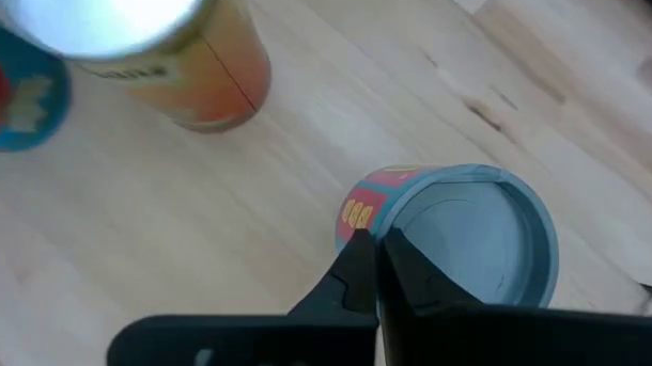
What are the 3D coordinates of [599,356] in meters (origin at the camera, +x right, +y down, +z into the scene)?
(0.028, 0.018, 0.034)

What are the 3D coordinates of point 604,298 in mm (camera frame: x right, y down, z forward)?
(198, 82, 239)

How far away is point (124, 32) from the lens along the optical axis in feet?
0.345

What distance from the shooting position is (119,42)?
0.105 meters

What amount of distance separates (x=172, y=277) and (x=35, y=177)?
4.73 inches

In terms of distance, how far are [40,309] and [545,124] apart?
380 millimetres

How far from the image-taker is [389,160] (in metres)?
0.245

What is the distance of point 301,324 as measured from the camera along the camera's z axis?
36 millimetres

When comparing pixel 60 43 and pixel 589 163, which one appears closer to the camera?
pixel 60 43

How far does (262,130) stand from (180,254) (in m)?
0.103

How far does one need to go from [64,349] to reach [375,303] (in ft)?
0.904

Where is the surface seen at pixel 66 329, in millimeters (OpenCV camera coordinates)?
(-179, 101, 242)

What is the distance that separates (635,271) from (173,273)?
32.6cm

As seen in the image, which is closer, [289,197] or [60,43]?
[60,43]

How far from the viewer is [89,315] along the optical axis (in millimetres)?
242

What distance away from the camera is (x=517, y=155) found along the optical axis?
0.245 meters

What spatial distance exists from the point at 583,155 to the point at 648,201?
0.057 meters

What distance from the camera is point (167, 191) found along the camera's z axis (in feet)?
0.805

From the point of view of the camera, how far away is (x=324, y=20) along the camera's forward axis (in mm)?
252

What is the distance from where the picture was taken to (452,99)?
0.248m

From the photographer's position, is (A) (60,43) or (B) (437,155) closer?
(A) (60,43)
